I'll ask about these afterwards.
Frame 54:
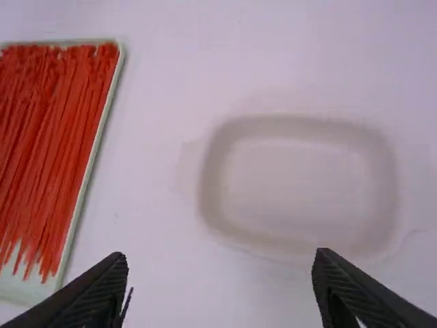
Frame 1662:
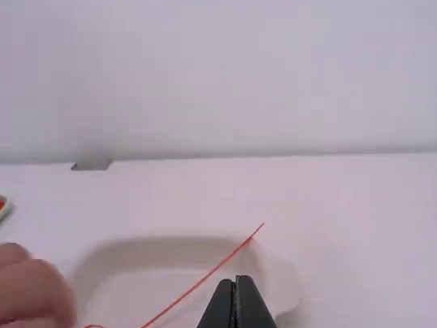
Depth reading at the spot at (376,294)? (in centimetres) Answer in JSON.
{"value_cm": 30.9}
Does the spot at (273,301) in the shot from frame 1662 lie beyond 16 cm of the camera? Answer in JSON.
{"value": true}
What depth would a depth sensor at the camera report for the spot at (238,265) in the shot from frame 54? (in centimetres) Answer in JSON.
{"value_cm": 28.4}
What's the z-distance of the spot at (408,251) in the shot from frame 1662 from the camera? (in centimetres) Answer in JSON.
{"value_cm": 35.6}
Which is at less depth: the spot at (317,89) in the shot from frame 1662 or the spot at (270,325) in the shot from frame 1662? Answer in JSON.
{"value": "spot at (270,325) in the shot from frame 1662"}
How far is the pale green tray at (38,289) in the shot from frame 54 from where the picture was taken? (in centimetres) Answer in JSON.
{"value_cm": 32.3}
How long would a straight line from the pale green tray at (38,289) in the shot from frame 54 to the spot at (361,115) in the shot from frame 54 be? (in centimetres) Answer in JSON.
{"value_cm": 43.3}
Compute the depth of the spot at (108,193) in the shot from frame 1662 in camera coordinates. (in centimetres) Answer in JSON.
{"value_cm": 49.5}
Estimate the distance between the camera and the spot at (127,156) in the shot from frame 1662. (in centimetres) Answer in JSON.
{"value_cm": 60.9}
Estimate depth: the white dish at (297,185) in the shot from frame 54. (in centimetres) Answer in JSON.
{"value_cm": 29.0}
